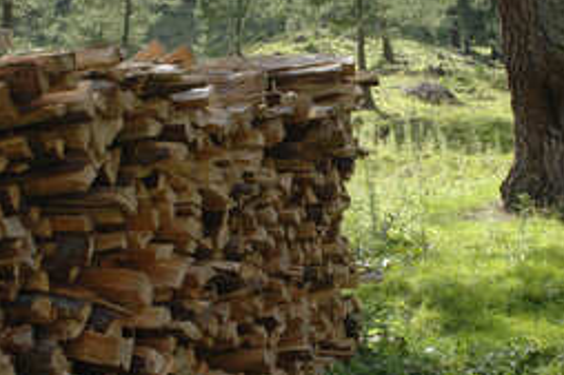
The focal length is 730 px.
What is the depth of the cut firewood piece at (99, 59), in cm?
248.4
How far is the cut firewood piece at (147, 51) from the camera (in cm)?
324.3
